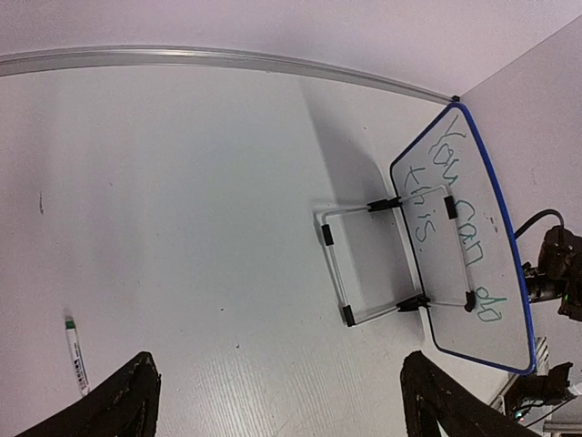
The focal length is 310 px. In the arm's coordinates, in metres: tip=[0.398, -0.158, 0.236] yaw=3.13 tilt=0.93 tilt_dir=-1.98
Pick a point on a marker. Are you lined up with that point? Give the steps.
Marker: at (69, 325)
Spot straight below the gripper: (179, 341)
Offset right in the image ≈ -0.115 m
Offset up in the image ≈ 0.002 m
Image right, in the arm's axes = (cos(yaw), sin(yaw)) = (cos(3.13), sin(3.13)) = (-1.000, 0.012)
Image up, in the arm's axes = (-sin(yaw), cos(yaw)) = (-0.012, -1.000)
Move = offset right * image right + offset up * image up = -0.115 * (-1.000, 0.012) + 0.002 * (-0.012, -1.000) = (0.115, -0.003) m
Target = tip + move = (0.398, -0.158) + (0.115, -0.003) = (0.513, -0.161) m
Distance to move = sqrt(0.115^2 + (-0.003)^2) = 0.115 m
Lined up (within 0.02 m)? 0.115 >= 0.02, so no
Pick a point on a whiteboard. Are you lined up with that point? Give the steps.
Whiteboard: at (447, 155)
Spot straight below the gripper: (179, 341)
Offset right in the image ≈ 0.255 m
Offset up in the image ≈ 0.200 m
Image right, in the arm's axes = (cos(yaw), sin(yaw)) = (cos(3.13), sin(3.13)) = (-1.000, 0.012)
Image up, in the arm's axes = (-sin(yaw), cos(yaw)) = (-0.012, -1.000)
Move = offset right * image right + offset up * image up = 0.255 * (-1.000, 0.012) + 0.200 * (-0.012, -1.000) = (-0.257, -0.197) m
Target = tip + move = (0.398, -0.158) + (-0.257, -0.197) = (0.141, -0.355) m
Distance to move = sqrt((-0.257)^2 + (-0.197)^2) = 0.324 m
Lined up (within 0.02 m)? 0.324 >= 0.02, so no
